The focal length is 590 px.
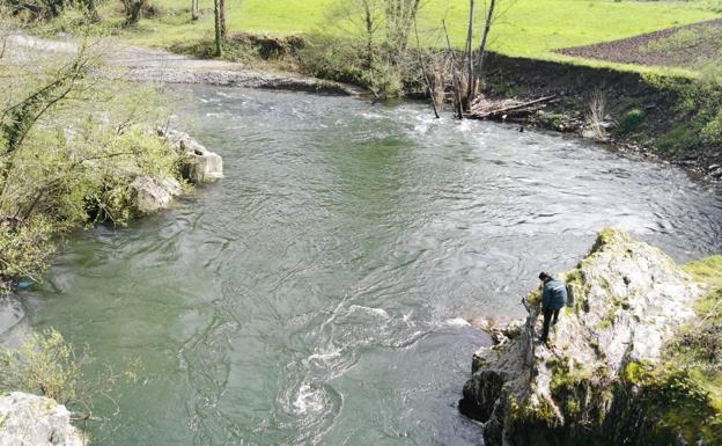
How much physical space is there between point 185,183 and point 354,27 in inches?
1133

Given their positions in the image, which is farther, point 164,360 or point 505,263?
point 505,263

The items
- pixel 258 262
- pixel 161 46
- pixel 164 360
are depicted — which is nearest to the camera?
pixel 164 360

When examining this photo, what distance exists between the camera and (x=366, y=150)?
1235 inches

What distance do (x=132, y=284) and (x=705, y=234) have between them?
66.6ft

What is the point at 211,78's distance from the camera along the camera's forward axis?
45.6 m

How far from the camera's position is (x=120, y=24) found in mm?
51094

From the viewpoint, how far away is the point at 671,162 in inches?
1177

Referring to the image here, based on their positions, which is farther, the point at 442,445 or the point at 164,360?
the point at 164,360

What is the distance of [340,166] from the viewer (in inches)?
1133

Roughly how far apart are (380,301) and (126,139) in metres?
10.9

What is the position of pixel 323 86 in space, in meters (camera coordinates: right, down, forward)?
(-2.89, -10.50, 45.19)

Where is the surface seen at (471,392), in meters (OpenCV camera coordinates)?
(2.38, 3.63, 12.62)

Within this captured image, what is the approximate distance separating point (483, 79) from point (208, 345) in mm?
33982

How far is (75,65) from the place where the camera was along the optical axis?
1678 cm

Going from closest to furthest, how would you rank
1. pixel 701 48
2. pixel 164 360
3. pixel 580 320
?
pixel 580 320
pixel 164 360
pixel 701 48

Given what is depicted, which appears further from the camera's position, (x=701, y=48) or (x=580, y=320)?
(x=701, y=48)

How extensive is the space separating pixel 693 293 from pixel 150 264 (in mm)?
15148

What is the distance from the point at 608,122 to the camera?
115 feet

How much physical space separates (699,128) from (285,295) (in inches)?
979

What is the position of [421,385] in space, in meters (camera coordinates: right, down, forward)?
(1.41, 3.77, 13.66)

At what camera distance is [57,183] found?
18562mm

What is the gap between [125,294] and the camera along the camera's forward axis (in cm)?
1700
